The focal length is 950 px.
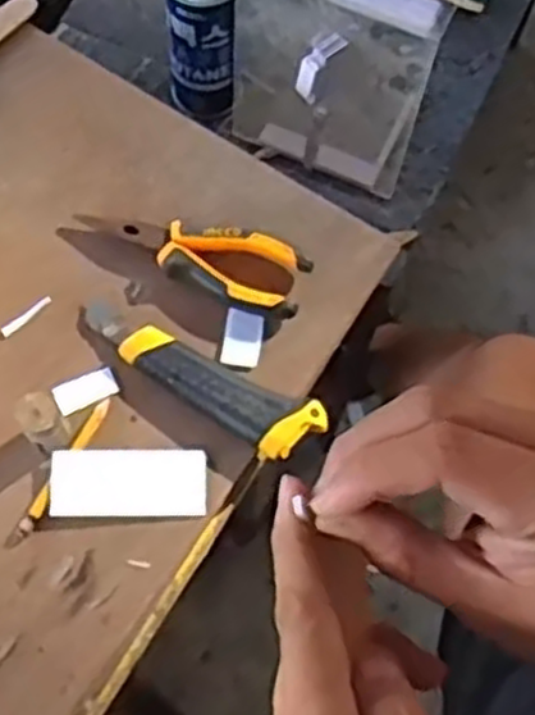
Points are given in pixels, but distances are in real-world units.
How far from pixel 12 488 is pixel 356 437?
12.52 inches

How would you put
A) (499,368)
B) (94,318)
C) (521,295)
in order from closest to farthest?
(94,318), (499,368), (521,295)

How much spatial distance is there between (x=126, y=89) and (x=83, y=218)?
0.350 feet

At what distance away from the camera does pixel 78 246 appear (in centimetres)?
62.9

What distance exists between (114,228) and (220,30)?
241mm

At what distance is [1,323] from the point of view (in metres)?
0.614

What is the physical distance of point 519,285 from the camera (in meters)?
1.484

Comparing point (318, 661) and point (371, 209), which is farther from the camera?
point (371, 209)

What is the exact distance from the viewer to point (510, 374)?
0.706 m

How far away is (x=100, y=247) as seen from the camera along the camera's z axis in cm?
62.8

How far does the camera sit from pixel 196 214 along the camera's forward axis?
632 millimetres

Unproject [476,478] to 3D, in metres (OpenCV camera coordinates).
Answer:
(0.065, 0.037, 0.303)

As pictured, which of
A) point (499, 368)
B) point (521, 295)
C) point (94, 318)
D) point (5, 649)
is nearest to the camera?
point (5, 649)

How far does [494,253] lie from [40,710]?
1.126 m

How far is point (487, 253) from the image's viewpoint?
4.890ft

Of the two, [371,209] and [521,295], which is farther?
[521,295]

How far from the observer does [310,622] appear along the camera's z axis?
1.013ft

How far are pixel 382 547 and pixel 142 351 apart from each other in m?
0.305

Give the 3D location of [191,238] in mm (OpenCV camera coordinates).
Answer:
(-50, -77, 612)

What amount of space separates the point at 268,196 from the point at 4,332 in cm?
19.6

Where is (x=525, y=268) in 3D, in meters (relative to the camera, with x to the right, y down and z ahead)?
(0.395, -0.138, 1.483)

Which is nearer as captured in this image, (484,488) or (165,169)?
(484,488)

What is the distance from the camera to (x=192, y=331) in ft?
2.014
